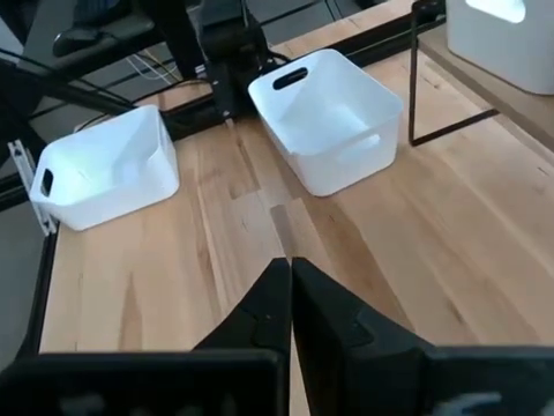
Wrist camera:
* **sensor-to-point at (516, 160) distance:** 45 cm
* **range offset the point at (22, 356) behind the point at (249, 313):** 36 cm
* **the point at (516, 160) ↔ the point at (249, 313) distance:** 48 cm
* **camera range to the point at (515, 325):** 34 cm
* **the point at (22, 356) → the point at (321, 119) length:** 51 cm
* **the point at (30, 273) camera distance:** 52 cm
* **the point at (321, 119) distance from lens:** 58 cm
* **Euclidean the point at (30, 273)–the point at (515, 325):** 60 cm
